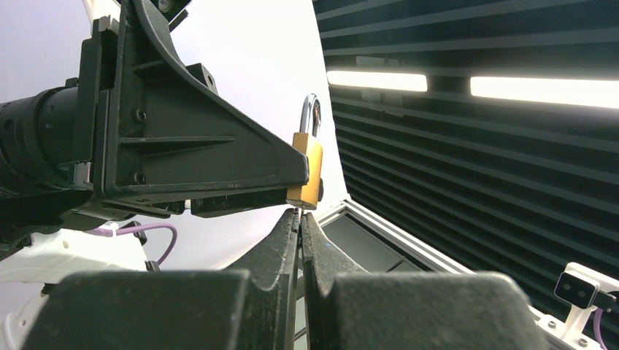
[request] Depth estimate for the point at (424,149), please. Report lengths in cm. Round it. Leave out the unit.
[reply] 283
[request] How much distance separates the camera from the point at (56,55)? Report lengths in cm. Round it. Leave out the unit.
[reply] 57
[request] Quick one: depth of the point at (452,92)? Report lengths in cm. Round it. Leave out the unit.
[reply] 228
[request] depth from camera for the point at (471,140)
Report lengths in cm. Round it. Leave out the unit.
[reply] 246
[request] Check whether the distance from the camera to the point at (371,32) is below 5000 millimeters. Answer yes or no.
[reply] yes
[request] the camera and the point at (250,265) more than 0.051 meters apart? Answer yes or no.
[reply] yes
